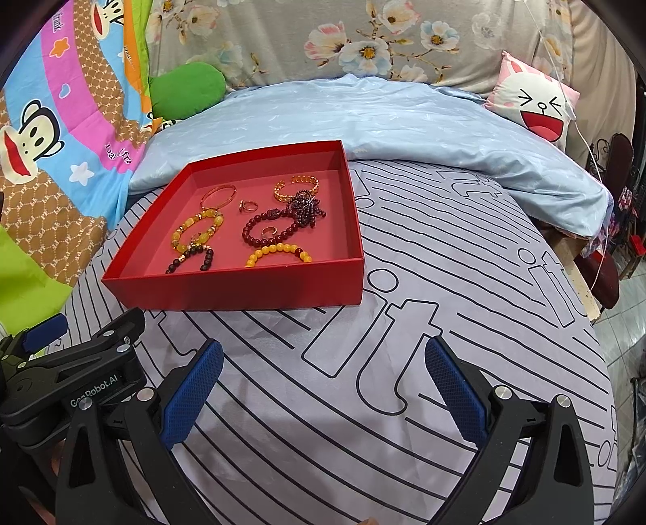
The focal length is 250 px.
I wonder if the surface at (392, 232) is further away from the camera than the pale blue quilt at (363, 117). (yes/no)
No.
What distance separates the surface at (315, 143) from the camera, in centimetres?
31.6 centimetres.
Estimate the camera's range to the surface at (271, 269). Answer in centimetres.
15.7 centimetres.
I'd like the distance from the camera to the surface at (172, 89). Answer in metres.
0.637 metres.
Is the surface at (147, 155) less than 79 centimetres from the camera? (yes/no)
Yes.
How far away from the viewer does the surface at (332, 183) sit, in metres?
0.322 metres.
